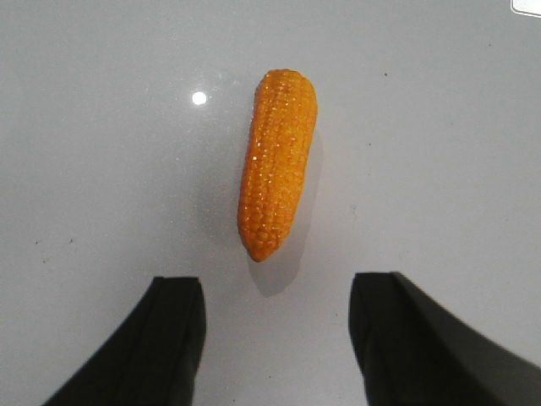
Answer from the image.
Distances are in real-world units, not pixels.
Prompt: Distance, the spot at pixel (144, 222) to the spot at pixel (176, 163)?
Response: Best guess: 4.9 centimeters.

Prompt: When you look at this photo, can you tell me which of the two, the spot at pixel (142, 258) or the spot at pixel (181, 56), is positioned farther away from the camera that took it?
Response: The spot at pixel (181, 56) is more distant.

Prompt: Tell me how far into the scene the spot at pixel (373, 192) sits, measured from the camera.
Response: 30.5 centimeters, roughly.

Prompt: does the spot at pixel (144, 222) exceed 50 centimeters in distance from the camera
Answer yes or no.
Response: No

